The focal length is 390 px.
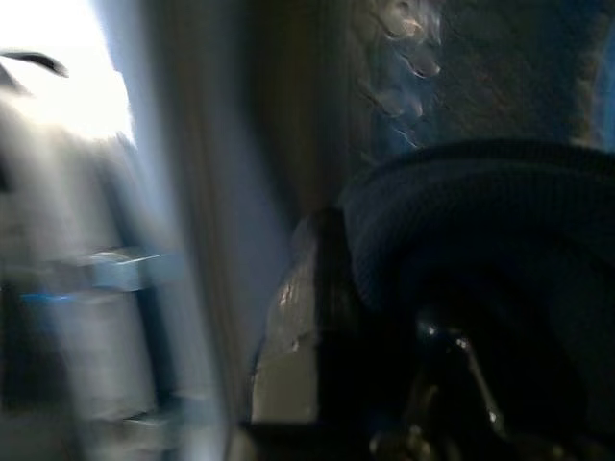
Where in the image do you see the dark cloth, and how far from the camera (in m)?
(500, 249), 0.064 m

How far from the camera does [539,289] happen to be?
65mm

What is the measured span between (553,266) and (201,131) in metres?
0.161

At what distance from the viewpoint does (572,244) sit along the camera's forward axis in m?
0.062

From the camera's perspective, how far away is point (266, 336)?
0.061 metres

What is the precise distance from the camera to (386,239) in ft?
0.208

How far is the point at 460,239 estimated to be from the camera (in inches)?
2.48

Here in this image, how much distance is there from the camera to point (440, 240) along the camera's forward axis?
6.3 centimetres

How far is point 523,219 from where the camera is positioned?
6.1cm

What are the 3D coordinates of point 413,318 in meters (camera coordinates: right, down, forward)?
(0.017, 0.015, 0.063)

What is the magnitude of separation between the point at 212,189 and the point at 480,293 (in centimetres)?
14.7

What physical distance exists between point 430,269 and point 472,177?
0.054ft

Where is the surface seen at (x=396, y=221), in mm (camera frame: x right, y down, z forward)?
(14, -1, 63)

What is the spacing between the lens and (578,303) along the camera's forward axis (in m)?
0.063
